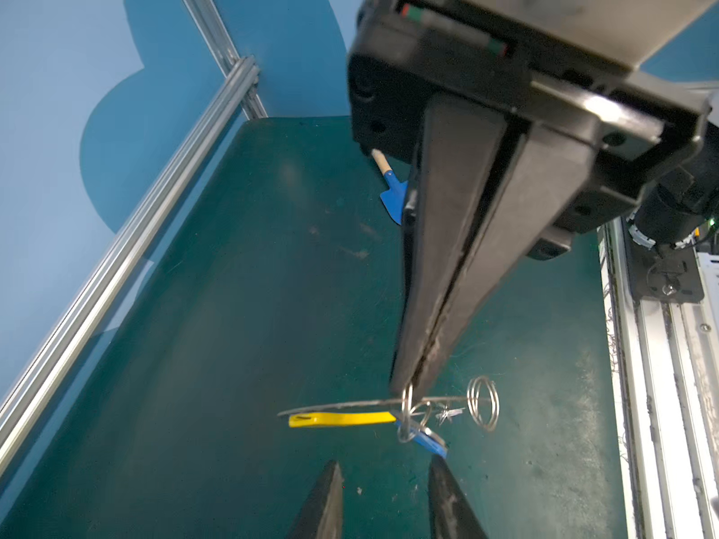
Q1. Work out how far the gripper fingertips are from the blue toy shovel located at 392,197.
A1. 44.4 centimeters.

